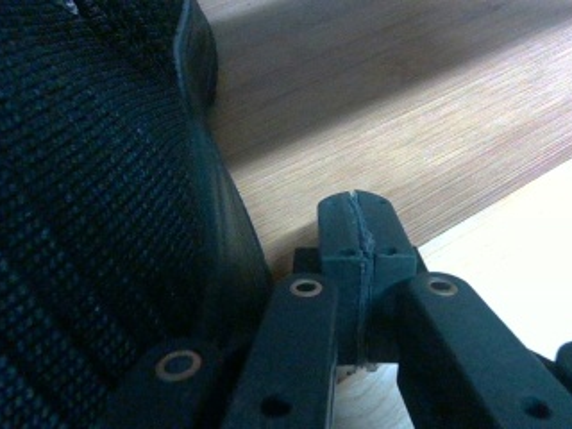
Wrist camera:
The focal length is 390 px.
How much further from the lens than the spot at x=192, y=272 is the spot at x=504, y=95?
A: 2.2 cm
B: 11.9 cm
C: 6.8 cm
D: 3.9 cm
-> C
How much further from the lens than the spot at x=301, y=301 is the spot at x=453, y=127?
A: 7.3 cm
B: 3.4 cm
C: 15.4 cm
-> A
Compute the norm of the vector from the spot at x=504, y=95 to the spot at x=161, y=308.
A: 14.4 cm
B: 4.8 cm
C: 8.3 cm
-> A
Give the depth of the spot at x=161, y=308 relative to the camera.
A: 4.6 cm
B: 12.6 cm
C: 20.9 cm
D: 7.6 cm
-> D
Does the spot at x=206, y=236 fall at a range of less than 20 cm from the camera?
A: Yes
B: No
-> A
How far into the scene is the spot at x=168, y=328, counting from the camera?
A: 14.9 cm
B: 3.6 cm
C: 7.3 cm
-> C
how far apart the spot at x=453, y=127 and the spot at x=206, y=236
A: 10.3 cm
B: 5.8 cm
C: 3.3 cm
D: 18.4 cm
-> A
